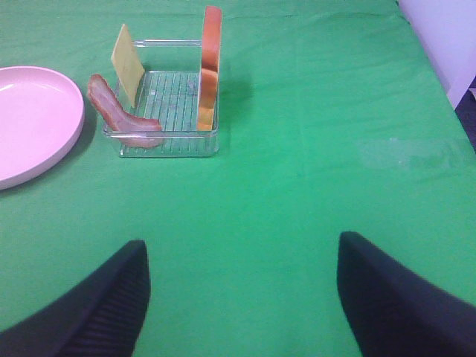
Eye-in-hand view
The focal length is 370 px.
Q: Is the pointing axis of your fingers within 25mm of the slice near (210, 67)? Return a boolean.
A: False
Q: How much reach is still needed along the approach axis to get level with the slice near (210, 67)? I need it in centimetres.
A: 31.9
